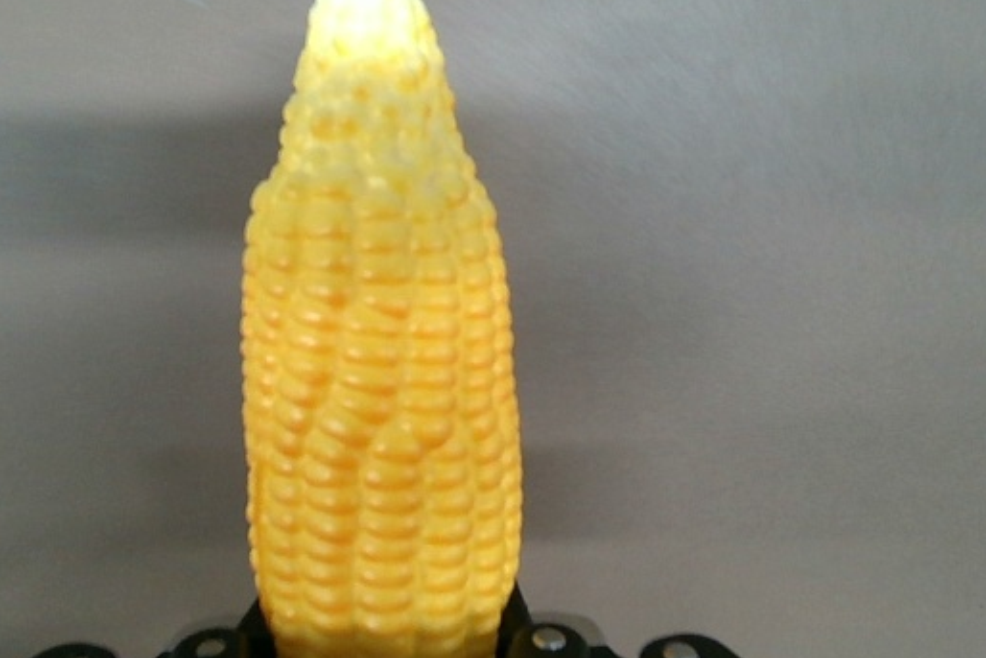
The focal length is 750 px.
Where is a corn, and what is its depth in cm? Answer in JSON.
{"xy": [380, 417], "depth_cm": 10.9}
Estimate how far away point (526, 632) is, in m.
0.118
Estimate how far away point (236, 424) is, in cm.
19.0
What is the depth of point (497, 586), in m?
0.121
